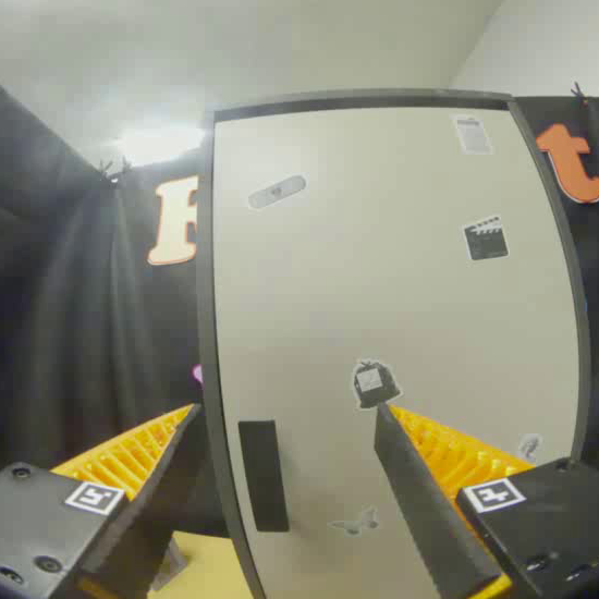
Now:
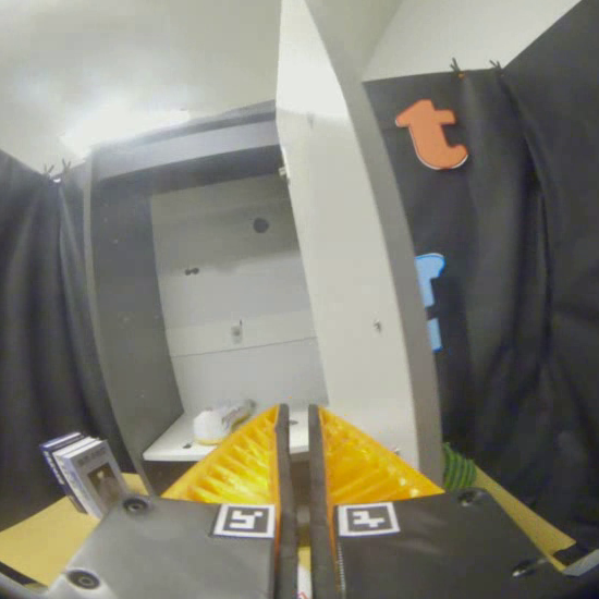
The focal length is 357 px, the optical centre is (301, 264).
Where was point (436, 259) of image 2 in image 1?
hidden
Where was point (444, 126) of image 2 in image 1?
[581, 156]
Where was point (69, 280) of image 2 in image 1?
[124, 301]
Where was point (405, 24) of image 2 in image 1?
[498, 43]
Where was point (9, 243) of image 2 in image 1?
[51, 248]
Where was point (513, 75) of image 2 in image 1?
out of view
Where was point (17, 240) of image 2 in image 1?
[63, 245]
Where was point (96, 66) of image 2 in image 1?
[164, 62]
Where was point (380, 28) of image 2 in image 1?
[467, 46]
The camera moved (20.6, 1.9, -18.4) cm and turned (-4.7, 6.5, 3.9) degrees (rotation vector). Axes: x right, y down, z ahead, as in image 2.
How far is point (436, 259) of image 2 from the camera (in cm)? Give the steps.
Same point in image 1: hidden, so can't triangulate
Depth by eye ≈ 92.3 cm
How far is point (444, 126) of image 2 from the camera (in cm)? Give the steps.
Same point in image 1: (581, 156)
Lens distortion: too large to triangulate
Depth by eye ≈ 91.8 cm
